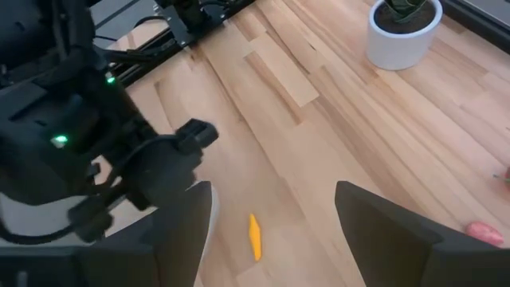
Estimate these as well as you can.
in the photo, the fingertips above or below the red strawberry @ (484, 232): above
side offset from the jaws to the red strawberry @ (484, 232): 26.5 centimetres to the right
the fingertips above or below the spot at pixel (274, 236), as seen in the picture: above
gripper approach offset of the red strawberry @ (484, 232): 15.5 centimetres
